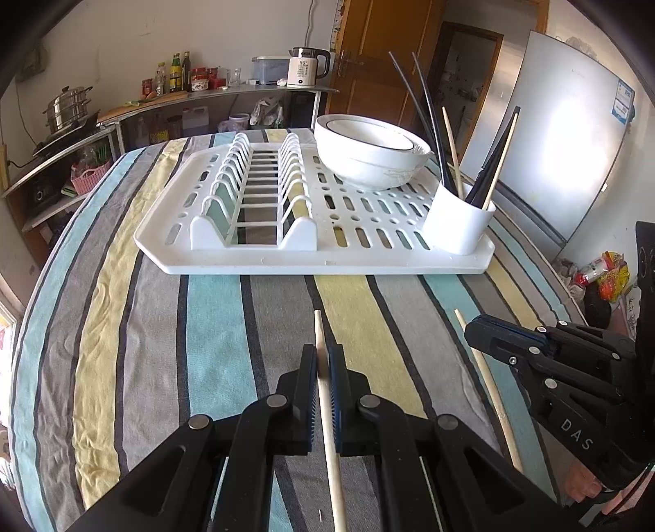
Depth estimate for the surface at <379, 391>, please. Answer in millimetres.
152 mm
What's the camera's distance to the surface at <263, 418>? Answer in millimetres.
69 mm
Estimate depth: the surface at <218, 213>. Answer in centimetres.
20.5 cm
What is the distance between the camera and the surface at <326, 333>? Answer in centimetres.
17.4 cm
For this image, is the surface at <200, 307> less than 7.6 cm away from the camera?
nope
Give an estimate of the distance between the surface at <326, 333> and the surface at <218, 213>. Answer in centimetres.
14.0 cm
